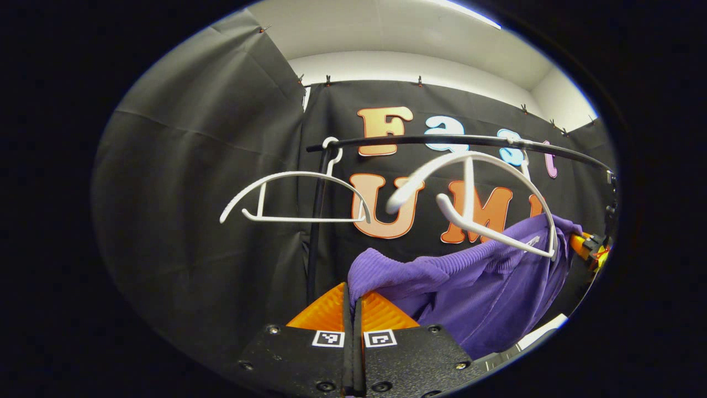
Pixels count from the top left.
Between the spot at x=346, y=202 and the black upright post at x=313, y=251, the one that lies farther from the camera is the spot at x=346, y=202.
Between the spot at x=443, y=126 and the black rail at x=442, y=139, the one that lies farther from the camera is the spot at x=443, y=126.
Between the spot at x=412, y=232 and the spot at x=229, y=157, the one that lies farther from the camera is the spot at x=412, y=232.
